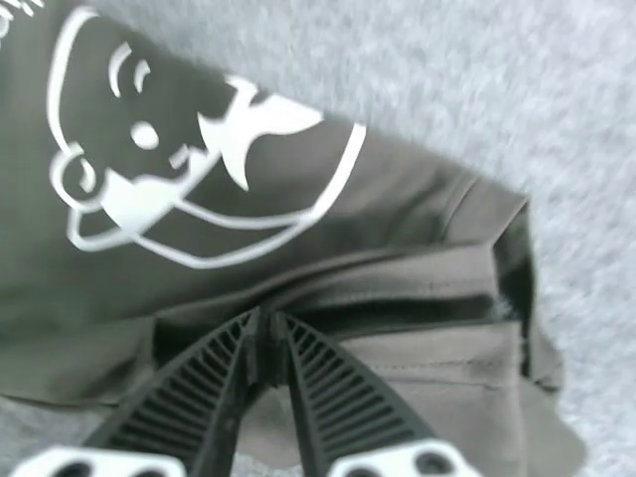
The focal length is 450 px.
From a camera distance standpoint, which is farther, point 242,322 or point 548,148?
point 548,148

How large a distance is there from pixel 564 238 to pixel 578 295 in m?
0.022

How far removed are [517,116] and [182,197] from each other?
13.4cm

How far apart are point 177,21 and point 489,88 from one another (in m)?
0.134

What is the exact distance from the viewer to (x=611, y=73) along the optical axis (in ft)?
0.600

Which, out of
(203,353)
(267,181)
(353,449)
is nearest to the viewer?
(353,449)

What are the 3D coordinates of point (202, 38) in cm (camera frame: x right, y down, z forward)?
(-4.7, -8.4, 19.4)

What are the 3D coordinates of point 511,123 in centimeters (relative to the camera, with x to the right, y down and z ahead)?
(8.0, -4.4, 18.1)

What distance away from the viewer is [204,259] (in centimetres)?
14.9

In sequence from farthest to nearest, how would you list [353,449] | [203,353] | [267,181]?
[267,181]
[203,353]
[353,449]

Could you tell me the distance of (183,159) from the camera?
153mm

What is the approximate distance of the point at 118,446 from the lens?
0.076m

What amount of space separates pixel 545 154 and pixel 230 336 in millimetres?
141

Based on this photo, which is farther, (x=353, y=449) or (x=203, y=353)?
(x=203, y=353)

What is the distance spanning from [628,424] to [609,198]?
83 millimetres

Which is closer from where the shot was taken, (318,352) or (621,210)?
(318,352)

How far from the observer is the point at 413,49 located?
189 millimetres

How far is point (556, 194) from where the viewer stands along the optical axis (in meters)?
0.175

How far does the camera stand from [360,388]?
9.4cm

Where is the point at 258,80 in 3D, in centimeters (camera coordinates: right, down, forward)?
(-2.2, -6.4, 18.9)

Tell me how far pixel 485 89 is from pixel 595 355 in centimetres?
10.9

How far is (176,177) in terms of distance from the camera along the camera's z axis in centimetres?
15.3

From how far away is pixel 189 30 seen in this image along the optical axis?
0.195 metres
